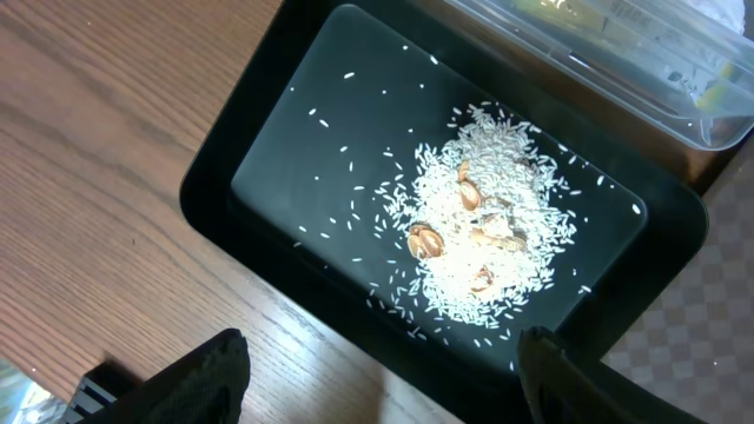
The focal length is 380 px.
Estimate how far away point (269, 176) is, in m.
0.28
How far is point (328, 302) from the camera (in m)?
0.27
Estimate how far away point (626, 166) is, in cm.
22.4
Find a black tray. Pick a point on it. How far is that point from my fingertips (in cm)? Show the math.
Where the fingertips would meet: at (375, 348), depth ≈ 9.5 cm
Black tray: at (250, 199), depth ≈ 28.1 cm
Ahead = object depth - fingertip depth = 28.1 - 9.5 = 18.6 cm
Right of the fingertips ≈ -9.4 cm
Down from the fingertips ≈ -4.4 cm
Total distance = √(ahead² + right² + down²) = √(18.6² + (-9.4)² + (-4.4)²) = 21.3 cm
